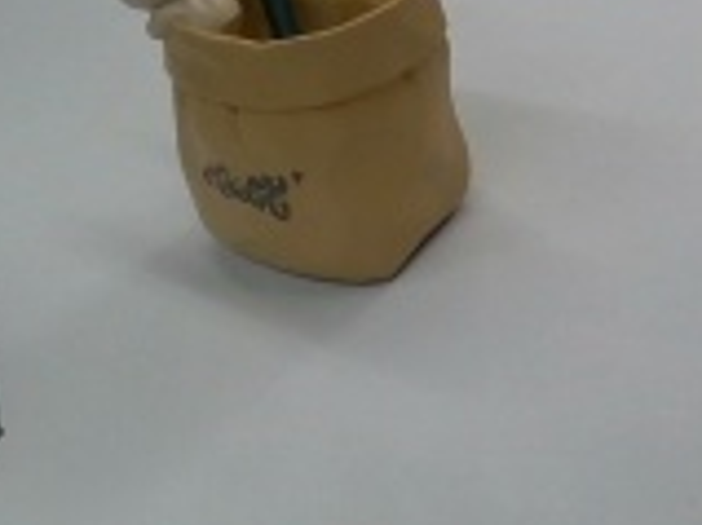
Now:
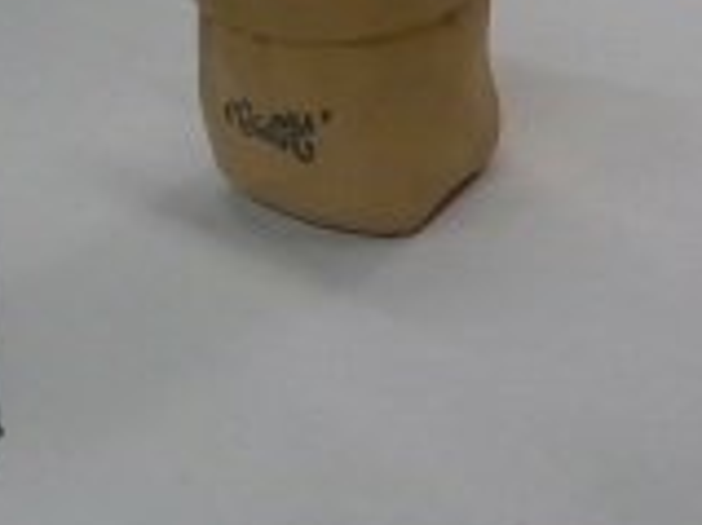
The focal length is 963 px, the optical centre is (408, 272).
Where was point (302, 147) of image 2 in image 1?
[278, 207]
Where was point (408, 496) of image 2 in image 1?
out of view
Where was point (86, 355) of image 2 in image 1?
[85, 419]
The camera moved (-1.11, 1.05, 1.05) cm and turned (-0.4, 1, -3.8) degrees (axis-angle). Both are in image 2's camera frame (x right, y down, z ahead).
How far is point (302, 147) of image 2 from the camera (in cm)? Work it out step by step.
Match in image 1: (278, 207)
Lens distortion: small
Corrected for the turn = (278, 207) rotated by (0.4, -1, 3.8) degrees = (266, 191)
Disparity in y = 191 - 147 = 44 px
Pixels from centre = 191 - 272 = -81 px
Depth = (focal length * move down - pixels from centre * move ahead) / disparity = (963 * 1.05 - (-81) * 1.05) / 44 = (1011.15 - (-85.05)) / 44 = 1096.2 / 44 = 24.9 cm
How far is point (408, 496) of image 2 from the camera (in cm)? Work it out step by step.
Match in image 1: out of view, so can't triangulate
Depth: about 19.0 cm
